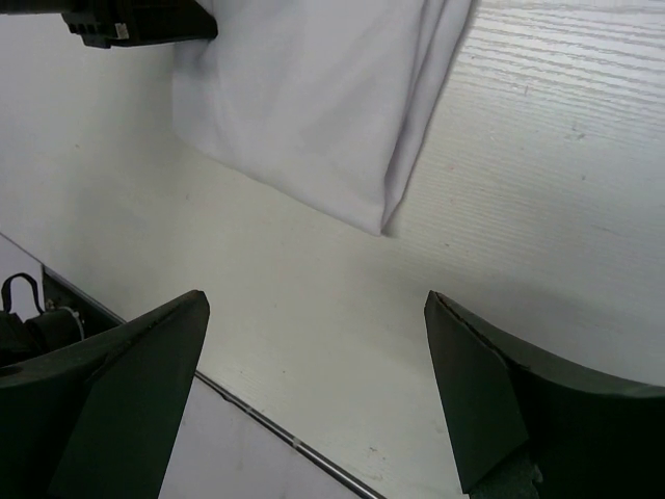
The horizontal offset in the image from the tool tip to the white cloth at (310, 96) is 1.2 cm to the left.
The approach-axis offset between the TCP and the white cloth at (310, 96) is 20.5 cm.
